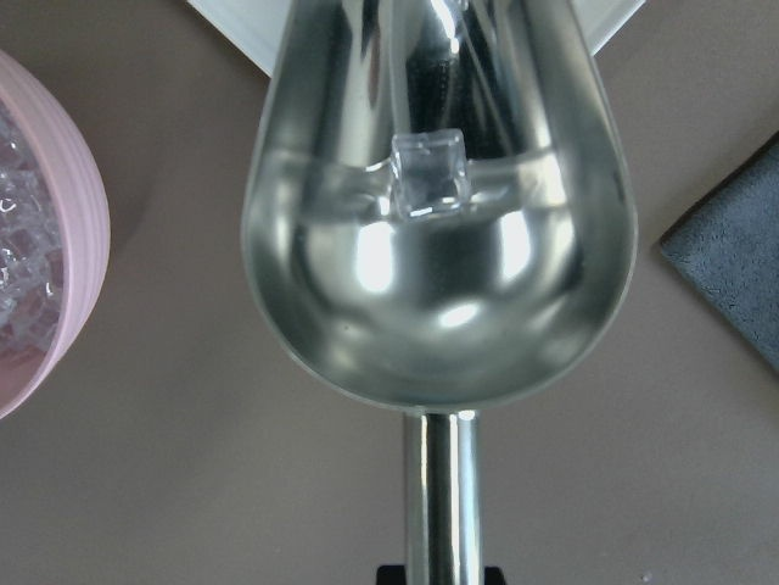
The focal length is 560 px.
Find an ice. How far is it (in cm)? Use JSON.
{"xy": [429, 161], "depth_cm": 15.5}
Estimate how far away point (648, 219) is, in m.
0.30
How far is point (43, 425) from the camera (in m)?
0.36
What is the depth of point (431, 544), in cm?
12.1
